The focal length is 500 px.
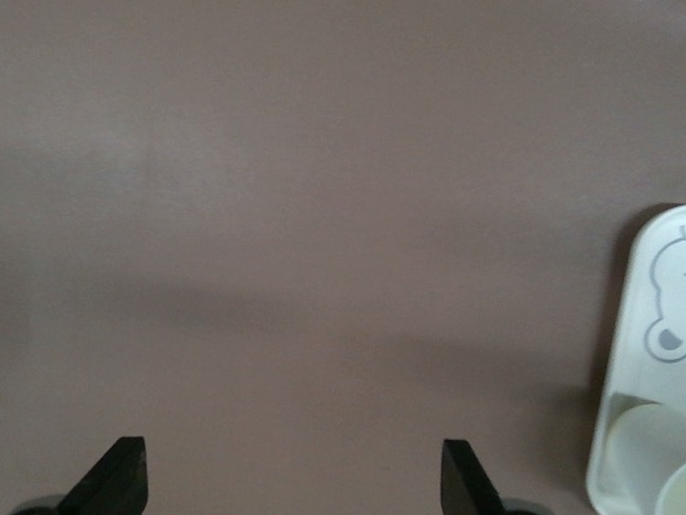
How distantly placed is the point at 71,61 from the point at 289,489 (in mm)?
342

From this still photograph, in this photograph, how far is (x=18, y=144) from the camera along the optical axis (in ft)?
1.150

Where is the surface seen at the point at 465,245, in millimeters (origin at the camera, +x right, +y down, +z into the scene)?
(81, -8, 337)

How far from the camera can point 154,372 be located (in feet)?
1.189

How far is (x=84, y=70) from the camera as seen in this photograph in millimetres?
342

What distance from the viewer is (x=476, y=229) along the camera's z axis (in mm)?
336

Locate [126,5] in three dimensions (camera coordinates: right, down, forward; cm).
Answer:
(-14.5, -16.9, 33.5)

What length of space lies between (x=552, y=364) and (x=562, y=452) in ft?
0.212

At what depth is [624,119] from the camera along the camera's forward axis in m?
0.323

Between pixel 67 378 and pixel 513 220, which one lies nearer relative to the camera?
pixel 513 220

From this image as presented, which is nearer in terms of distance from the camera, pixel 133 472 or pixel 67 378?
pixel 133 472

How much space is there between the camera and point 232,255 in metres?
0.349

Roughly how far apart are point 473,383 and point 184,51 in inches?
11.79

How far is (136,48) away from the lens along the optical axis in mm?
338

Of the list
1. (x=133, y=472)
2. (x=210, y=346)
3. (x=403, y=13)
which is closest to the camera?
(x=133, y=472)

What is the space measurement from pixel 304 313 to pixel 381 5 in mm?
208

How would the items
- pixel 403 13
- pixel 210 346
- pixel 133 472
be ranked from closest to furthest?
pixel 133 472 < pixel 403 13 < pixel 210 346

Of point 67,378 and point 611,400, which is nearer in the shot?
point 611,400

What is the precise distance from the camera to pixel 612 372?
0.333 metres

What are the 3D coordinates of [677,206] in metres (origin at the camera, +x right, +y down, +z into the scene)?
(0.213, -0.032, 0.326)

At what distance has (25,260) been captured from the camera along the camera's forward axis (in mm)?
360

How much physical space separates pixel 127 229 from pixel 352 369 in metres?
0.188

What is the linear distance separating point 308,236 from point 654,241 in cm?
22.3
